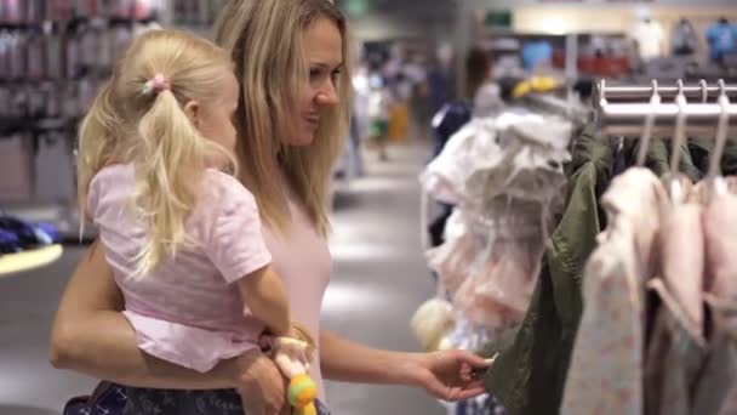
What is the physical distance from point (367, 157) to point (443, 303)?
1393 cm

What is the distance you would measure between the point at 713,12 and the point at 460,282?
820 centimetres

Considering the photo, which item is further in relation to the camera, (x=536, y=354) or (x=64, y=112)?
(x=64, y=112)

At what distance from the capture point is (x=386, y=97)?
778 inches

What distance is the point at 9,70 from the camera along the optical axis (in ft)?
29.8

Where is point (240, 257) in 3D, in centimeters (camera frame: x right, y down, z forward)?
(-18, 7, 152)

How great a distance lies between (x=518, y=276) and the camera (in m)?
3.48

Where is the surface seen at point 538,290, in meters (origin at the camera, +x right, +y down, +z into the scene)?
(0.25, 0.12, 1.63)

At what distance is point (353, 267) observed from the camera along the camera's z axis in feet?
27.2

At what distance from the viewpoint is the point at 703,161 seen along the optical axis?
74.7 inches

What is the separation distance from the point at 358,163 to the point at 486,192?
36.6 ft

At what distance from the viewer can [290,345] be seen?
5.35 feet

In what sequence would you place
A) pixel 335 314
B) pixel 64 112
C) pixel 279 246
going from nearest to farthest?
pixel 279 246 → pixel 335 314 → pixel 64 112

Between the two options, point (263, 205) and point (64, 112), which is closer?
point (263, 205)

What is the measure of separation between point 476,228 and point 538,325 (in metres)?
1.99

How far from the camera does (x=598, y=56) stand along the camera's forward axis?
10383mm

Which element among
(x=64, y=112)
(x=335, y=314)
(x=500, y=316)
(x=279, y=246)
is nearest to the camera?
(x=279, y=246)

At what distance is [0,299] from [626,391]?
6359 mm

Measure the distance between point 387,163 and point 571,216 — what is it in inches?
609

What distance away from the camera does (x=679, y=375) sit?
112cm

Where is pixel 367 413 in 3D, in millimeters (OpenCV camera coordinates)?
(-3, 934, 4996)

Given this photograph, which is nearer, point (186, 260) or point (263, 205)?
point (186, 260)

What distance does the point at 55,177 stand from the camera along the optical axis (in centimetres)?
900
